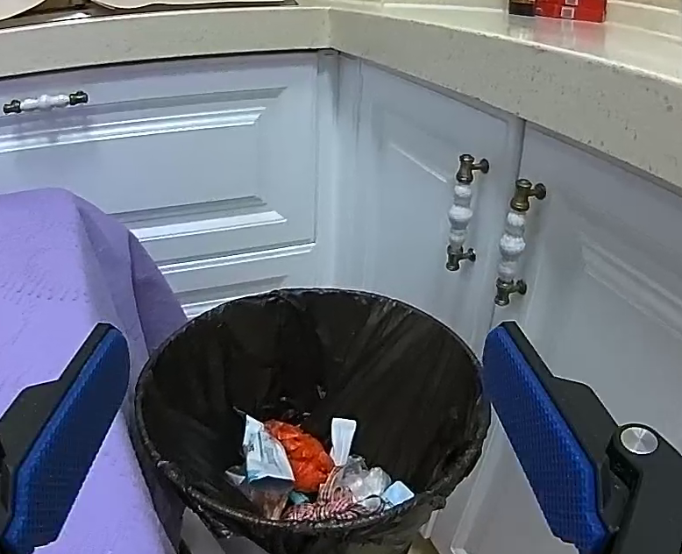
Tell me the distance from the camera to the surface at [239, 72]. Give it in cm.
70.2
Given the surface at [627, 188] and the surface at [184, 454], return the one farther from the camera.
surface at [184, 454]
Find the depth of the surface at [512, 64]. Give it in cm.
38.3
Between the surface at [573, 44] and the surface at [8, 473], what's closest to the camera?
surface at [8, 473]
Distance of the surface at [573, 44] relative to the surface at [627, 188], in cm?
12.6
Measure how far the surface at [239, 72] and the surface at [184, 454] are from each other. Give it in cm.
52.0
